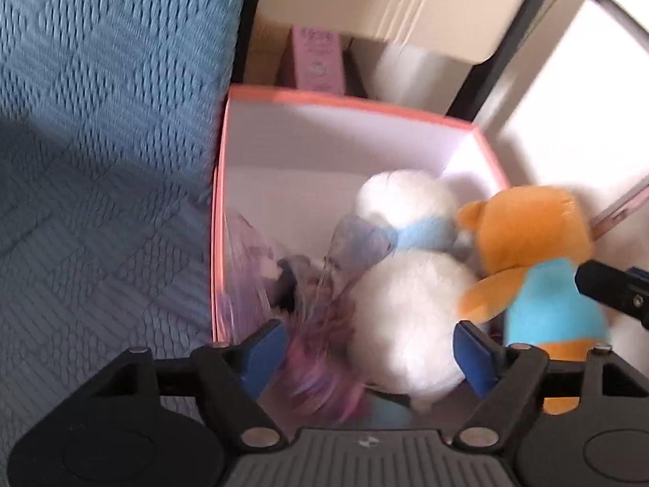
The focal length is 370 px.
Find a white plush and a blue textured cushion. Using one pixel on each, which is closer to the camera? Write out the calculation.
White plush: pixel (405, 299), depth: about 29.7 cm
Blue textured cushion: pixel (105, 35), depth: about 21.6 cm
Depths: 21.6 < 29.7
Answer: blue textured cushion
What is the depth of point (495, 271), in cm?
30.8
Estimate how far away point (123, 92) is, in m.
0.270
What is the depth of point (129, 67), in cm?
25.1
